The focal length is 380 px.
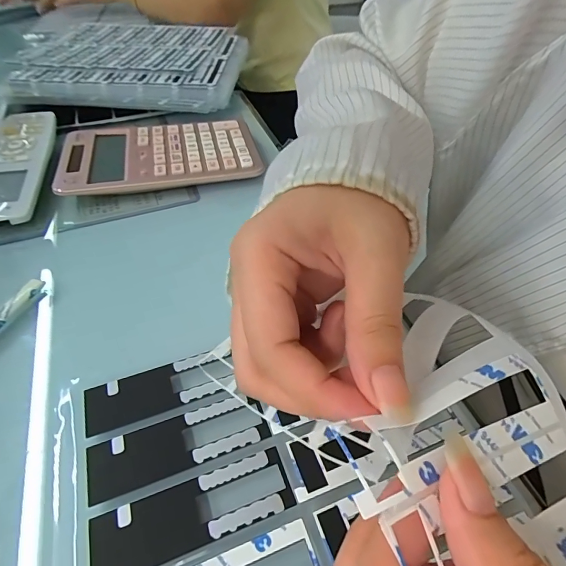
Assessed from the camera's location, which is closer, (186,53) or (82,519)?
(82,519)

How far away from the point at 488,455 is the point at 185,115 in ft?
1.303

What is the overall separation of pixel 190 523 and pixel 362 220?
147mm

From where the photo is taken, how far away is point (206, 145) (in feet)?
1.194

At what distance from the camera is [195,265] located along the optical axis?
328 mm

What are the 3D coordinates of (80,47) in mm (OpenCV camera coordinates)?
(-262, -304, 493)

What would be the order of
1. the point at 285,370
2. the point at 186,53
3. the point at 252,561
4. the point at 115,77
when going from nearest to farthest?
1. the point at 285,370
2. the point at 252,561
3. the point at 115,77
4. the point at 186,53

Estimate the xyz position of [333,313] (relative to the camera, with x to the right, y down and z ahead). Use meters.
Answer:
(0.022, 0.013, 0.165)

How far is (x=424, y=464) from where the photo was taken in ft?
0.361

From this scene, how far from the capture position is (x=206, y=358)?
0.728ft

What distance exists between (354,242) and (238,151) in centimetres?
25.4

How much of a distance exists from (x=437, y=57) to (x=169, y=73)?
299 mm

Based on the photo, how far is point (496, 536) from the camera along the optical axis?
0.305 ft

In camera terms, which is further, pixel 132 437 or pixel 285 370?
pixel 132 437

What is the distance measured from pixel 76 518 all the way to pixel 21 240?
22.3 centimetres

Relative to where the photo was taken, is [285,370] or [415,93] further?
[415,93]

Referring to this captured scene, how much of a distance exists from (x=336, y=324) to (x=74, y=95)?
399 millimetres

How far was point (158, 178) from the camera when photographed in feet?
1.085

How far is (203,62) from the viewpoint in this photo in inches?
17.75

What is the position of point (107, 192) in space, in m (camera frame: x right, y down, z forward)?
(-0.148, -0.076, 0.321)

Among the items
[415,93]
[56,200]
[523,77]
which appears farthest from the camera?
[56,200]

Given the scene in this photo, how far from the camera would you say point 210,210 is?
1.080 feet

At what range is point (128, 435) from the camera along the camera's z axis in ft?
0.629
